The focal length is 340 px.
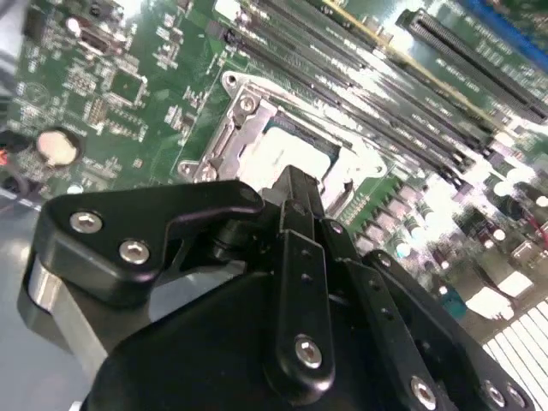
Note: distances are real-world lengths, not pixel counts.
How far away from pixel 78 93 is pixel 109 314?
15.3 cm

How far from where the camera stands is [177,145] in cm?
19.0

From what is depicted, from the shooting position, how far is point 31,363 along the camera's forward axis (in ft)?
0.919

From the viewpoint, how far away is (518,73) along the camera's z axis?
0.170 meters

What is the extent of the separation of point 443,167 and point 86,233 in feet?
0.601

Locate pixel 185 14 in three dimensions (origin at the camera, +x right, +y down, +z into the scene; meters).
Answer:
(-0.041, -0.089, 0.159)

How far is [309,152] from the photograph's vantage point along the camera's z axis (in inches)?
7.21

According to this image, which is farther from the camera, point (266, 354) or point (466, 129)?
point (466, 129)

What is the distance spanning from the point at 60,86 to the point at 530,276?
28.9 cm

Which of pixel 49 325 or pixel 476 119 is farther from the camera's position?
pixel 476 119

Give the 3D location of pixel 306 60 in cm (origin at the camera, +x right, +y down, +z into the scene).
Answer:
(1.7, -7.0, 16.6)

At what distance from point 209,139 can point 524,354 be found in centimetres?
21.7

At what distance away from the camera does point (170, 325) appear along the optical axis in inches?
2.50

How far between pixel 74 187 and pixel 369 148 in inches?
6.92

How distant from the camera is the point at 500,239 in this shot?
203mm

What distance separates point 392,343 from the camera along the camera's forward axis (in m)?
0.074

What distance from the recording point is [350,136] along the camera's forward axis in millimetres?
185

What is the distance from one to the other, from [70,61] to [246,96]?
3.55 inches

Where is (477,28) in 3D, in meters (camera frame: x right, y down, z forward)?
(0.098, -0.084, 0.160)

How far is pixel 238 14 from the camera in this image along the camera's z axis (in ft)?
0.472

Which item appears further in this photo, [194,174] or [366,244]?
[366,244]
